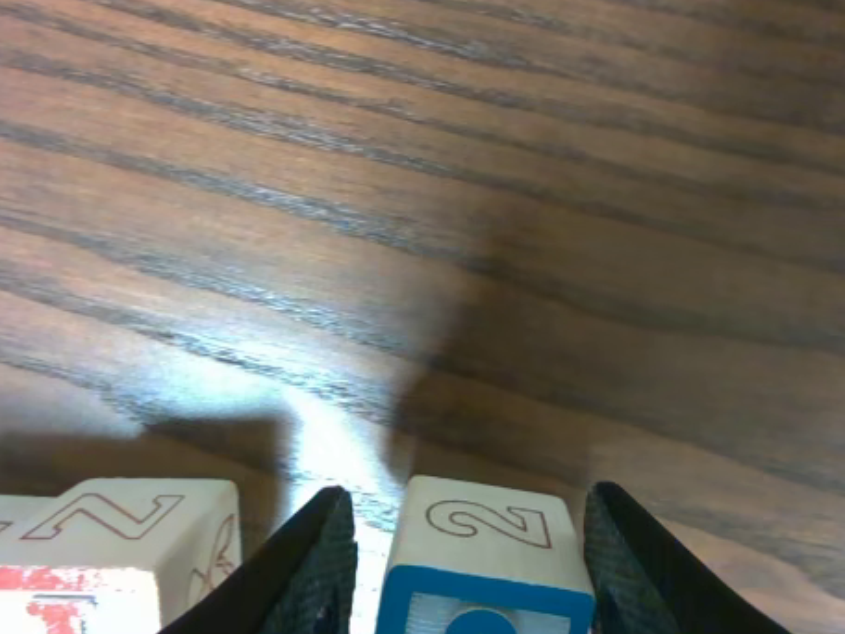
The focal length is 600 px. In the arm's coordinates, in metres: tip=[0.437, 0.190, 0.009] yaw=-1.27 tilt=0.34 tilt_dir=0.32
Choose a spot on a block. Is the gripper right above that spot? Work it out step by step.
Block: at (486, 579)
Where the gripper would land: (460, 531)
Error right in the picture ≈ 0.003 m
Error up in the picture ≈ 0.002 m
Picture right, in the arm's axes = (cos(yaw), sin(yaw)) = (cos(-1.27), sin(-1.27)) = (0.296, -0.955)
Picture up, in the arm's axes = (-sin(yaw), cos(yaw)) = (0.955, 0.296)
Move = error right * picture right + error up * picture up = 0.003 * (0.296, -0.955) + 0.002 * (0.955, 0.296) = (0.003, -0.002) m
Target = tip + move = (0.437, 0.190) + (0.003, -0.002) = (0.440, 0.188) m
Distance to move = sqrt(0.003^2 + (-0.002)^2) = 0.004 m
Lined up (within 0.02 m)? 0.004 < 0.02, so yes
